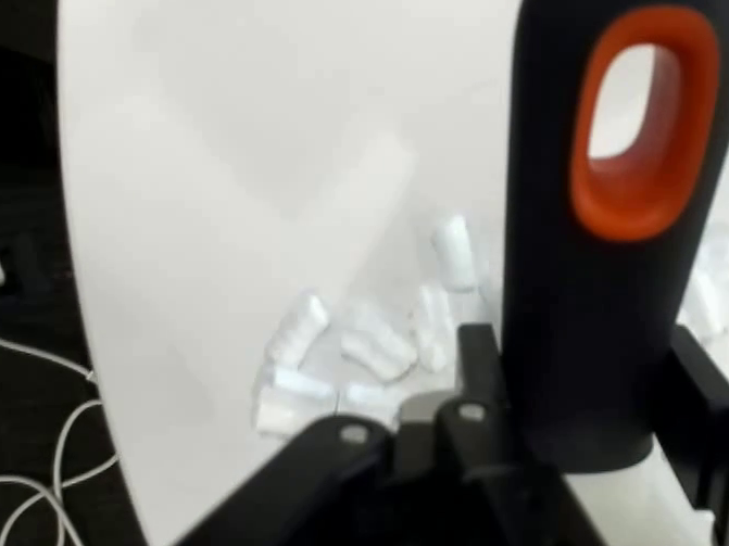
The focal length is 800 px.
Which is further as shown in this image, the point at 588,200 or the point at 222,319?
the point at 222,319

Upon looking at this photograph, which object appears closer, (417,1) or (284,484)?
(284,484)

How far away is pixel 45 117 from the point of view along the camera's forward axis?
0.559m

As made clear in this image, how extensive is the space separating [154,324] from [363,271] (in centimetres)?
7.7

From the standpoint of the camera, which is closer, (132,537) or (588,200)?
(588,200)

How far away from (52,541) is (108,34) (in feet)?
3.367

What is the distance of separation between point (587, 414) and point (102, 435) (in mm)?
1065

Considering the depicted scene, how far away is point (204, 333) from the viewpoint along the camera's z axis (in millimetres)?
289

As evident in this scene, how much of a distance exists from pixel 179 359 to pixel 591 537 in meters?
0.222

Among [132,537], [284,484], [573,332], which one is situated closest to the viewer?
[284,484]

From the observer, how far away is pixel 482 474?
101mm

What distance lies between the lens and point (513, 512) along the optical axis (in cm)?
9.3

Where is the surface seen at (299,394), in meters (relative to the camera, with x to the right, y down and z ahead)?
(-0.023, 0.043, 0.286)

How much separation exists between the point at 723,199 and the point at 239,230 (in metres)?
0.168

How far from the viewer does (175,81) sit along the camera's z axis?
285 millimetres

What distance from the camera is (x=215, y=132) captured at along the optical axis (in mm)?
284

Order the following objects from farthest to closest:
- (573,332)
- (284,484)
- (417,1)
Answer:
(417,1) > (573,332) > (284,484)

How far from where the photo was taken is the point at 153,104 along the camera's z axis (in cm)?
28.6

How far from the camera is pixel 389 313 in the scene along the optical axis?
281 millimetres

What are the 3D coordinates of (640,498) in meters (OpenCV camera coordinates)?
(0.099, 0.081, 0.279)

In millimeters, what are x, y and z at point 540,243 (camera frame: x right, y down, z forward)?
(29, -5, 127)

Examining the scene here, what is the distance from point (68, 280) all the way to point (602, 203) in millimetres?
1071

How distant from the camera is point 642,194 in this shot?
0.404 feet
